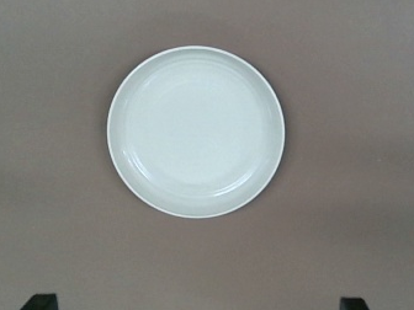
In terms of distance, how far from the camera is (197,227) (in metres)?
0.593

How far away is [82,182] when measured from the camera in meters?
0.583

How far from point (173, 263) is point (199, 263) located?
32 mm

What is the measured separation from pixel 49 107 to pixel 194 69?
0.570 feet

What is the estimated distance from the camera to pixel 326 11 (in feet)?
1.693

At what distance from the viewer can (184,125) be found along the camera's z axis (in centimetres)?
55.5

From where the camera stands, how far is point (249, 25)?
52.4cm

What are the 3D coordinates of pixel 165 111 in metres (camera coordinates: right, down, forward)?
(-0.047, -0.051, 0.551)

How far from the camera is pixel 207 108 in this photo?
0.548m

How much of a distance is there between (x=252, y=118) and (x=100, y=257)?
0.258m

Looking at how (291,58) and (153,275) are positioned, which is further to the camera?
(153,275)

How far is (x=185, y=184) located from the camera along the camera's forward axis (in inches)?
22.58

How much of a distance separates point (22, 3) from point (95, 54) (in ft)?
0.314

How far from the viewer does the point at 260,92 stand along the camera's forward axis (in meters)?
0.531

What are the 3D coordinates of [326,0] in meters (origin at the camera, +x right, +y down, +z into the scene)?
(0.133, -0.171, 0.512)

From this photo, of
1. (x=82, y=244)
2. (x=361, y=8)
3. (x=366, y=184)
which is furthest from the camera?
(x=82, y=244)

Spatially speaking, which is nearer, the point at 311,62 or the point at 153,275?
the point at 311,62

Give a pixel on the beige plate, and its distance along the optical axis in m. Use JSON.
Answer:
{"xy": [197, 130], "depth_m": 0.556}
